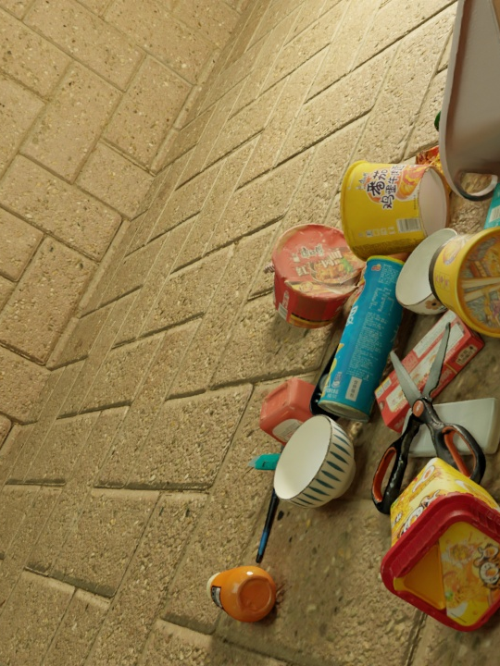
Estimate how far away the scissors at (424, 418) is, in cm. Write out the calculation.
Edge pixels: (449, 327), (382, 513)
Actual size parallel to the image plane ≈ 21.7 cm
Size in the image = √((449 - 382)² + (513 - 327)²) = 198 px
Focal length ≈ 850 px
Distance = focal length × actual size / size in the image = 850 × 21.7 / 198 = 93.2 cm
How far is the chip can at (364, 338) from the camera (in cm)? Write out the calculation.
Edge pixels: (396, 258), (340, 417)
Actual size parallel to the image plane ≈ 22.0 cm
Size in the image = √((396 - 340)² + (417 - 258)²) = 169 px
Distance = focal length × actual size / size in the image = 850 × 22.0 / 169 = 110.7 cm
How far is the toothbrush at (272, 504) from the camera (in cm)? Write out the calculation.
Edge pixels: (264, 454), (260, 563)
Actual size parallel to the image plane ≈ 15.0 cm
Size in the image = √((264 - 260)² + (563 - 454)²) = 109 px
Distance = focal length × actual size / size in the image = 850 × 15.0 / 109 = 117.0 cm
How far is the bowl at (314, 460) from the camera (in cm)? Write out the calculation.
Edge pixels: (316, 415), (316, 507)
Actual size parallel to the image plane ≈ 11.6 cm
Size in the image = 507 - 415 = 92 px
Distance = focal length × actual size / size in the image = 850 × 11.6 / 92 = 107.2 cm
